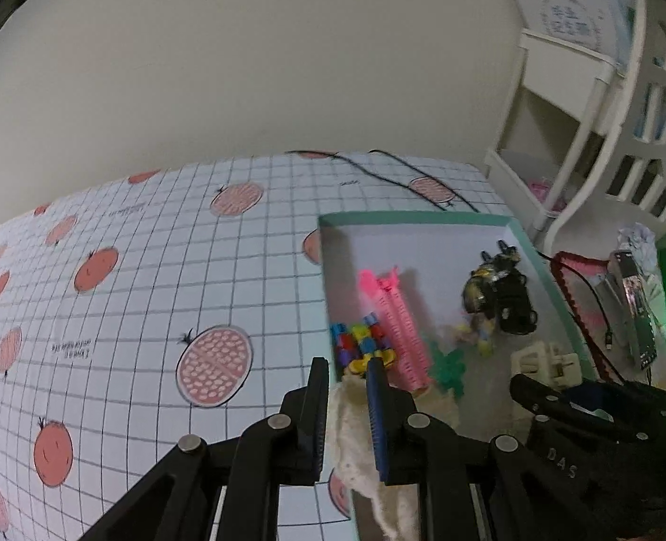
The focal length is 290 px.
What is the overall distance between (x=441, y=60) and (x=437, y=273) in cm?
38.6

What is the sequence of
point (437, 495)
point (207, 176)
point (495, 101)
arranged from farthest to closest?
point (495, 101) → point (207, 176) → point (437, 495)

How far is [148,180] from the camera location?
385 mm

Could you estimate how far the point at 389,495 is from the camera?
95 millimetres

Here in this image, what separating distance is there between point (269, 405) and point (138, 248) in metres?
0.243

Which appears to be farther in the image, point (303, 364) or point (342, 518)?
point (303, 364)

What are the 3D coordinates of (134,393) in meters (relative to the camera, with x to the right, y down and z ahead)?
(-0.165, 0.097, 0.183)

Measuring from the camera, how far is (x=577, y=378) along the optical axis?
0.430ft

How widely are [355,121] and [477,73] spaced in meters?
0.247

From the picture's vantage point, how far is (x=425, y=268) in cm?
27.5

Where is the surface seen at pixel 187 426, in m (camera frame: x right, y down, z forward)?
(-0.109, 0.112, 0.173)

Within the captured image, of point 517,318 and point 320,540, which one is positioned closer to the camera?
point 320,540

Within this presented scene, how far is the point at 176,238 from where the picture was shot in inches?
11.76

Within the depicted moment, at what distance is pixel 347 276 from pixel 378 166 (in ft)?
0.735

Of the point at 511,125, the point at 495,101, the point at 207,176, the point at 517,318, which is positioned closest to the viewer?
the point at 517,318

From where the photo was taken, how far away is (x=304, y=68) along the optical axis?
1.256 ft

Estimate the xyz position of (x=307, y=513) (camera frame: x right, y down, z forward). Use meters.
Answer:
(-0.019, 0.157, 0.139)

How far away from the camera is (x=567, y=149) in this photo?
1.619ft

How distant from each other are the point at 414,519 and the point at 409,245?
25.1cm

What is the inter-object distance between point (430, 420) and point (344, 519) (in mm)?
135

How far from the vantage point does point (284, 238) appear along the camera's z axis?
30.1cm

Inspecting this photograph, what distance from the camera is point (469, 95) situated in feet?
1.382

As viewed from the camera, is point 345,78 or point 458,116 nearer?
point 345,78
